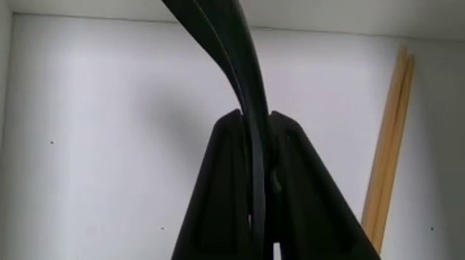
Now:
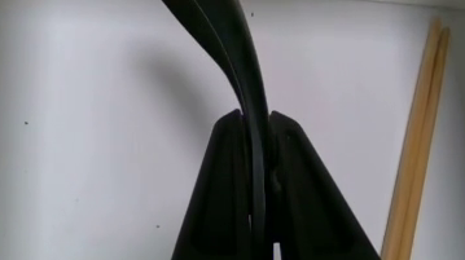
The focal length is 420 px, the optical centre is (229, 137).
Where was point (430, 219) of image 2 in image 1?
[399, 223]
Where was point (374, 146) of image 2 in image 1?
[349, 160]
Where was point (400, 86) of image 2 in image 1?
[372, 107]
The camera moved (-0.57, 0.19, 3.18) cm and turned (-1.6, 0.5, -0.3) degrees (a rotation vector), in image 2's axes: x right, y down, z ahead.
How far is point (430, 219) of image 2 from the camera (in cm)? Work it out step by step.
Same point in image 1: (399, 223)
Lens distortion: small
Without the rotation = (399, 223) rotated by (1.6, -0.5, 0.3) degrees = (393, 211)
Parallax in x = 393 - 430 = -37 px
Pixels from centre = 393 - 229 = 164 px
Depth = (focal length × move right - pixels from centre × move ahead) / parallax = (420 × (-0.57) - 164 × 3.18) / (-37) = (-239.4 - 521.52) / (-37) = -760.92 / (-37) = 20.6 cm
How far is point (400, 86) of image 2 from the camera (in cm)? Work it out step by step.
Same point in image 1: (372, 107)
Lens distortion: small
Without the rotation = (372, 107) rotated by (1.6, -0.5, 0.3) degrees = (368, 96)
Parallax in x = 368 - 400 = -32 px
Pixels from centre = 368 - 229 = 139 px
Depth = (focal length × move right - pixels from centre × move ahead) / parallax = (420 × (-0.57) - 139 × 3.18) / (-32) = (-239.4 - 442.02) / (-32) = -681.42 / (-32) = 21.3 cm
